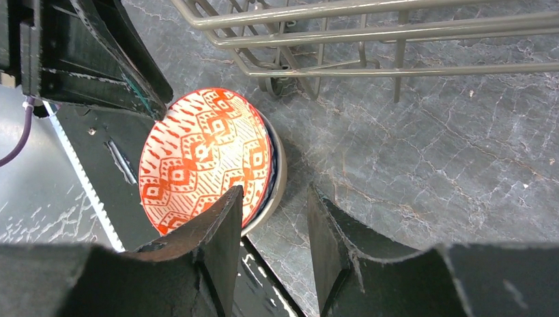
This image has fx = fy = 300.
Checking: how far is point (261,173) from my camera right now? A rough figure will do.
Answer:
About 23 cm.
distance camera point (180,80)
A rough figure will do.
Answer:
About 34 cm.
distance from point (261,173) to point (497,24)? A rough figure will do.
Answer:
About 17 cm.
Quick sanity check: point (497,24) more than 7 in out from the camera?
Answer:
No.
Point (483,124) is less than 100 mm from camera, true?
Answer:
No.
